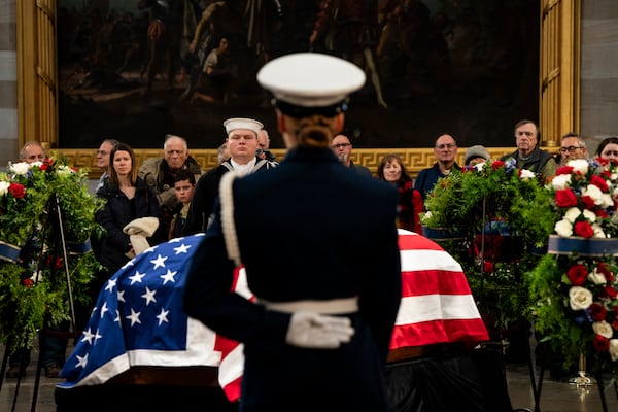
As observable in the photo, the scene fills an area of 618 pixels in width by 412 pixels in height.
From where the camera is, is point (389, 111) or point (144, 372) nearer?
point (144, 372)

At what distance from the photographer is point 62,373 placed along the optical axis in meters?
11.5

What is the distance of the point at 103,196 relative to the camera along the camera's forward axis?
15437 millimetres

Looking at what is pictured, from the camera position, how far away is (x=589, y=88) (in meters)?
21.9

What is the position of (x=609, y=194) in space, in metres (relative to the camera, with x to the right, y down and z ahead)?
(1.68, -0.07, 10.65)

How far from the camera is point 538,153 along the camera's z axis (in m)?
16.8

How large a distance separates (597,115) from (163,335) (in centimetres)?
1148

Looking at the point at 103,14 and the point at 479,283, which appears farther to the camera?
the point at 103,14

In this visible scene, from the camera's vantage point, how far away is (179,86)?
76.2 feet

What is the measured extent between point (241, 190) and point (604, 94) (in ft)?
55.7

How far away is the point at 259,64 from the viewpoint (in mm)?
23020

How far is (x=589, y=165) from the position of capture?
10779mm

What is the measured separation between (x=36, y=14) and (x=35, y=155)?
541cm

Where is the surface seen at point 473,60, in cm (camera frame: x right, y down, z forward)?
(197, -175, 2279)

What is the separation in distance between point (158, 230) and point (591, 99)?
7.58 m

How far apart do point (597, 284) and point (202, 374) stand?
8.09 ft

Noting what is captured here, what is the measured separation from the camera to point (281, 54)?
75.6 ft

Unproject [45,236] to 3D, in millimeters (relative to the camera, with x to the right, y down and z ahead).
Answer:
(-1723, 199, 12437)

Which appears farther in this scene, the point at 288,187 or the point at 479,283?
the point at 479,283

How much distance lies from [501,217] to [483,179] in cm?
32

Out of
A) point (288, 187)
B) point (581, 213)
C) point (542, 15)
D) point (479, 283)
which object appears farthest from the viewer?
point (542, 15)

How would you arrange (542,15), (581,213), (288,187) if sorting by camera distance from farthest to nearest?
1. (542,15)
2. (581,213)
3. (288,187)

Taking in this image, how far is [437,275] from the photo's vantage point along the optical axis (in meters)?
11.7
